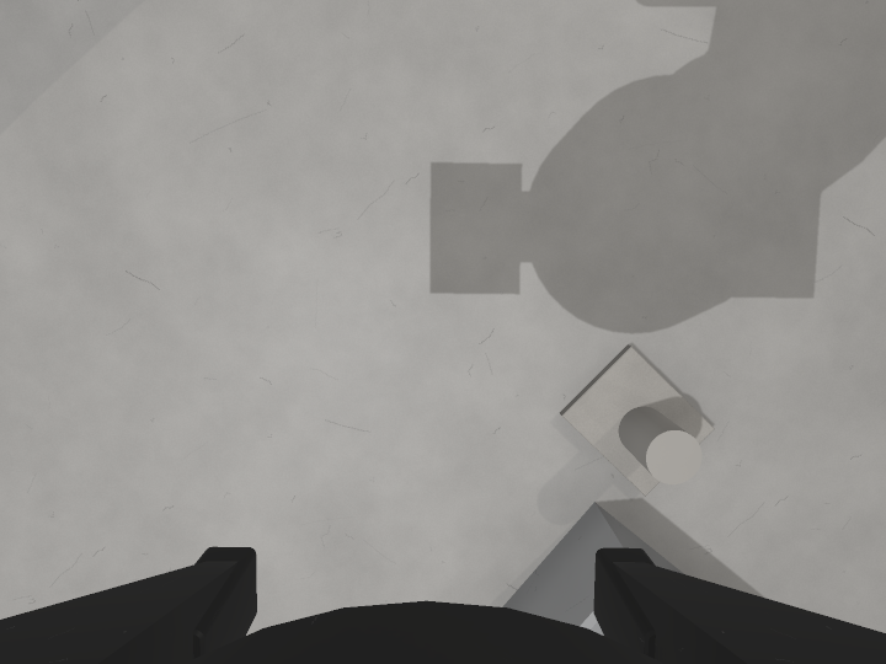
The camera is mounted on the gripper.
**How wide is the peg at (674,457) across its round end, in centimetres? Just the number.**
2.7

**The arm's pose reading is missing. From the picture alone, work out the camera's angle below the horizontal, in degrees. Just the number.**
83

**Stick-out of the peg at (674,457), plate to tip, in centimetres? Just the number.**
5.0

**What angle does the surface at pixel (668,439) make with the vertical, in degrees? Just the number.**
89

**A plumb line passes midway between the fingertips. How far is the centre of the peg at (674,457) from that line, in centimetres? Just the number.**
12.2

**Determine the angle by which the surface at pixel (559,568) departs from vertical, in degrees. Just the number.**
0

